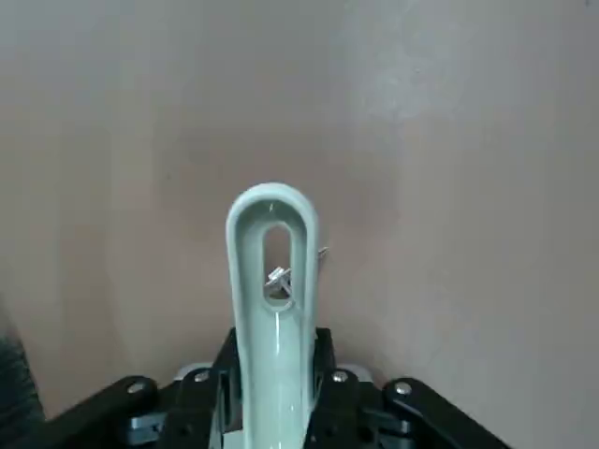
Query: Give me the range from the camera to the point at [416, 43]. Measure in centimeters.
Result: roughly 19 cm
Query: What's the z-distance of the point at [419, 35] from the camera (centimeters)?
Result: roughly 19 cm
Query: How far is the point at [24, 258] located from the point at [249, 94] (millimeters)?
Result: roughly 184 mm
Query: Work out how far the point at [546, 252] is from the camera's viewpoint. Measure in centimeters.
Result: roughly 19 cm
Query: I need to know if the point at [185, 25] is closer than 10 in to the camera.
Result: yes
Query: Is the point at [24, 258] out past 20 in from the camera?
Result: no
